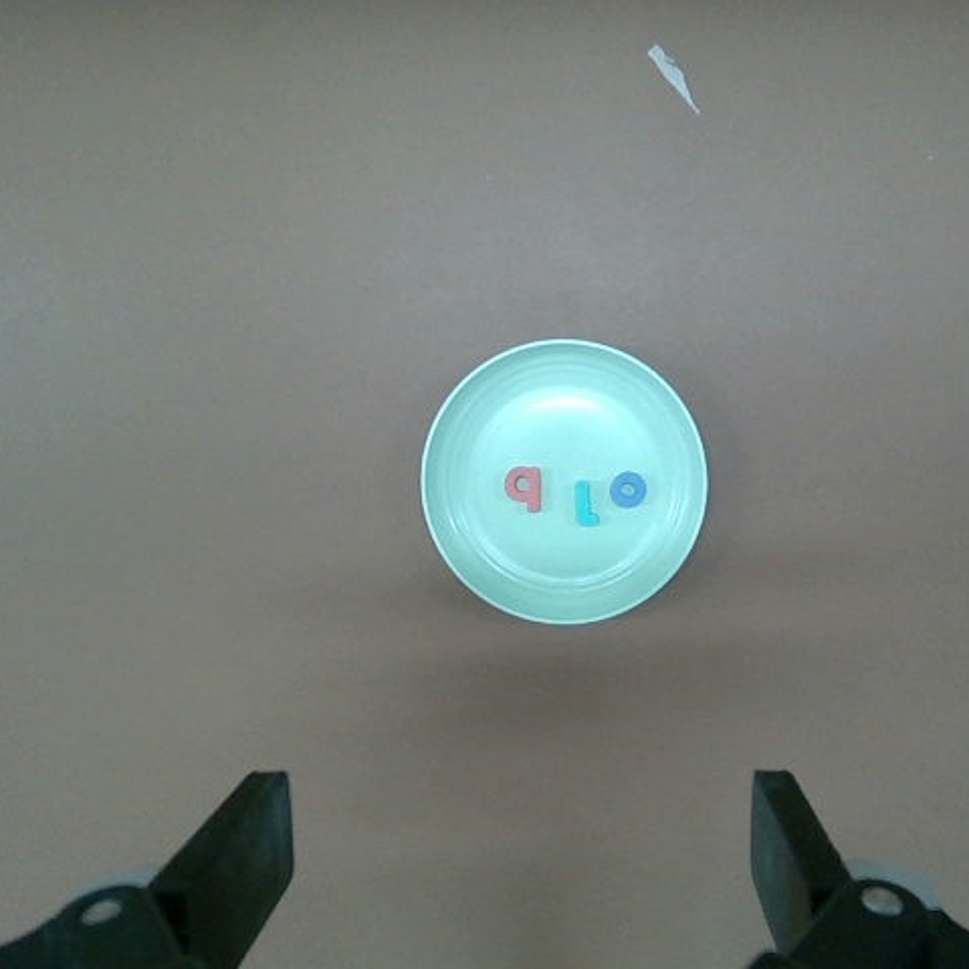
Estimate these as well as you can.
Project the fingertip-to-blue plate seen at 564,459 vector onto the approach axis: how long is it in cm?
39.7

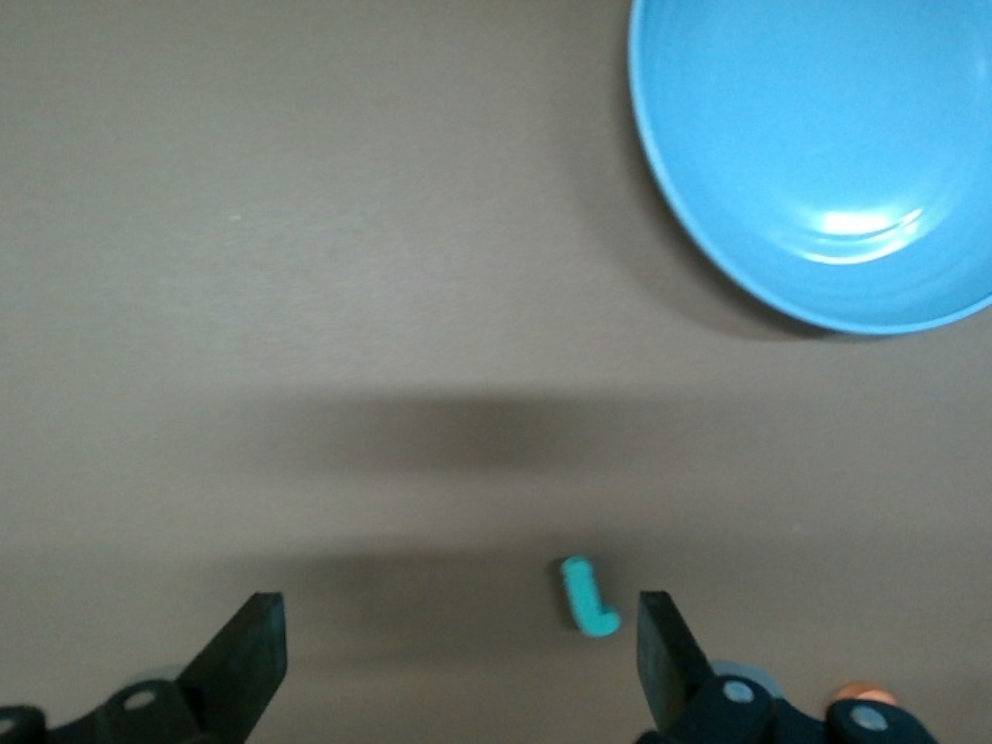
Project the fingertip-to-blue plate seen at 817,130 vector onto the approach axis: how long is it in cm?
9.8

